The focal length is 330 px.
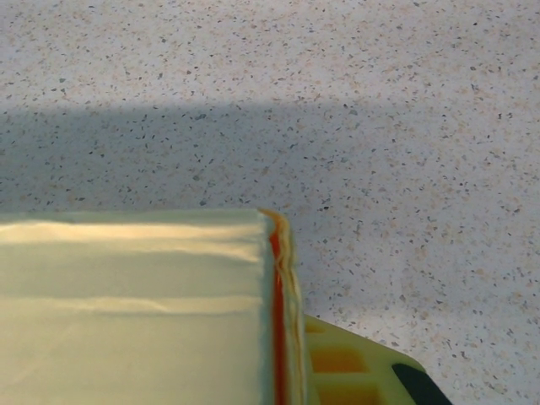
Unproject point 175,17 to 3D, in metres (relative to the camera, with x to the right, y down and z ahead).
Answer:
(-0.073, -0.144, 0.250)

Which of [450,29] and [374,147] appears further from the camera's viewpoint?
[450,29]

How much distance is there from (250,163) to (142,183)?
0.228ft

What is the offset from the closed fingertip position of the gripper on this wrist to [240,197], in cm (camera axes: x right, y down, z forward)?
(-2.0, -4.0, 11.0)

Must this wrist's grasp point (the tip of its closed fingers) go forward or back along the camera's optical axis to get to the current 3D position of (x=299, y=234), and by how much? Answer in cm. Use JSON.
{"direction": "forward", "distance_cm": 10.1}

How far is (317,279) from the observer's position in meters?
0.18

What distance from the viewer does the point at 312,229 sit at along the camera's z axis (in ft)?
0.64

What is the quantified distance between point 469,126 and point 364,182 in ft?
0.27

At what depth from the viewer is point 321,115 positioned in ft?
0.72

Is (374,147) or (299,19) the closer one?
(374,147)

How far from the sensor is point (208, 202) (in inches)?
7.98

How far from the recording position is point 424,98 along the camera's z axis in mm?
219

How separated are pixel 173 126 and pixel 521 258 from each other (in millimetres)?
226

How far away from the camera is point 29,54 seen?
0.802 feet

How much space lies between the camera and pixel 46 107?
0.752ft

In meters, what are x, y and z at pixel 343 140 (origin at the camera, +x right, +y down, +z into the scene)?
(0.046, -0.042, 0.212)

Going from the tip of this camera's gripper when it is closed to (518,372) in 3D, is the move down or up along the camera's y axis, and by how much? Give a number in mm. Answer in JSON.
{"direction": "down", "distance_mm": 50}

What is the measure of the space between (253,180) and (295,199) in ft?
0.10

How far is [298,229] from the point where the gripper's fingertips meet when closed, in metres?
0.10

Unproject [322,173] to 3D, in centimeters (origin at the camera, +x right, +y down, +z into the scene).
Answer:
(3.2, -2.0, 20.5)

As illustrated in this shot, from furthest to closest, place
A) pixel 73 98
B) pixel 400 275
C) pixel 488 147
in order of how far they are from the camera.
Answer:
pixel 73 98 > pixel 488 147 > pixel 400 275

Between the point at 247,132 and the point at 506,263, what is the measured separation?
0.17m

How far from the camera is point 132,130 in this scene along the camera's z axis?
8.68 inches

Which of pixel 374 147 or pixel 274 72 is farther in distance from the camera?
pixel 274 72

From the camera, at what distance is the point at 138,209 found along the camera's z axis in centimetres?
20.2

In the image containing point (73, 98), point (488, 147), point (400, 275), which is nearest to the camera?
point (400, 275)

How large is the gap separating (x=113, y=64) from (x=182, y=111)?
0.226 ft
